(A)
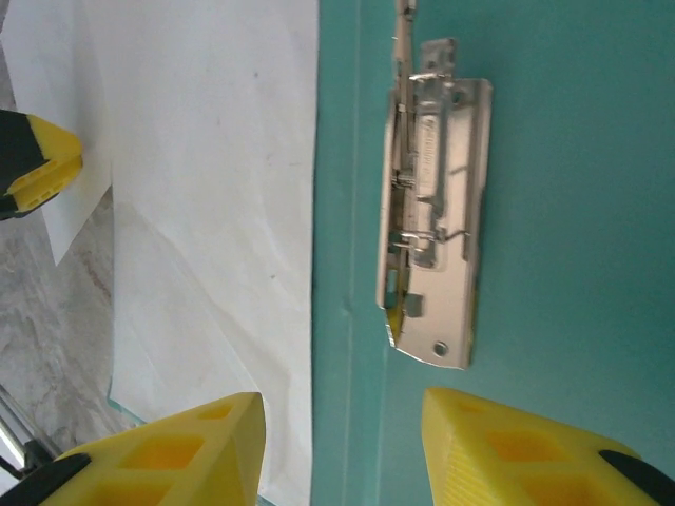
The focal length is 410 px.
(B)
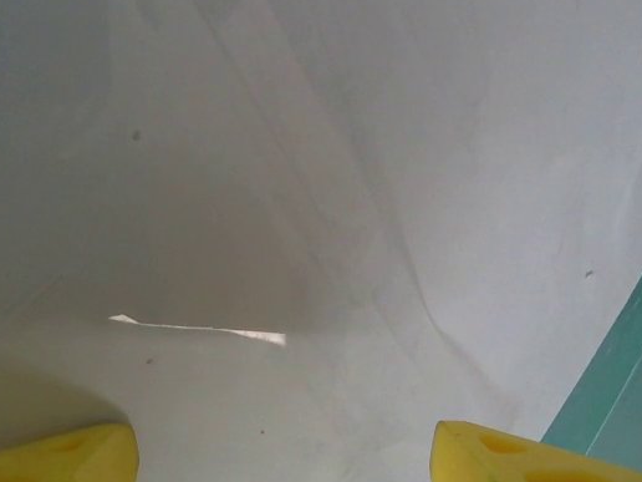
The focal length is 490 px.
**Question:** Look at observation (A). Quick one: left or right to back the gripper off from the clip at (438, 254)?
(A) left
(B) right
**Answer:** A

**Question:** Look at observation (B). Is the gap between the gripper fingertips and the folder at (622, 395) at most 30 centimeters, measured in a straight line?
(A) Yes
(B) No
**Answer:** A

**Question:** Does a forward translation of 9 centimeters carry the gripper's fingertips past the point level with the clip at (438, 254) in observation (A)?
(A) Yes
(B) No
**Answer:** A

